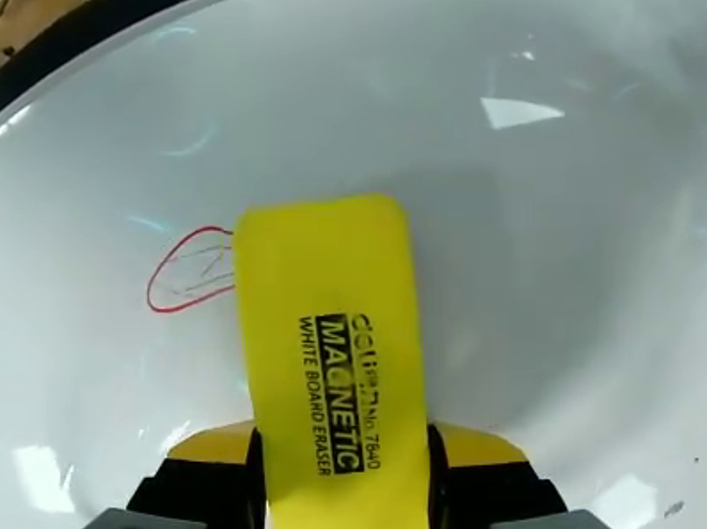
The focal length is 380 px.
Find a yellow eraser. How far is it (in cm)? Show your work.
Position in the image: (324, 268)
Endpoints: (250, 390), (421, 370)
Span in pixels = √((421 − 250)² + (390 − 370)²) = 172 px
Actual span ≈ 4.6 cm
Depth = focal length × actual span ÷ span in pixels = 380 × 4.6 ÷ 172 = 10.2 cm
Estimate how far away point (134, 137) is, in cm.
14.5
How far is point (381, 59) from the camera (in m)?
0.14
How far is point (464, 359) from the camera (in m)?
0.12
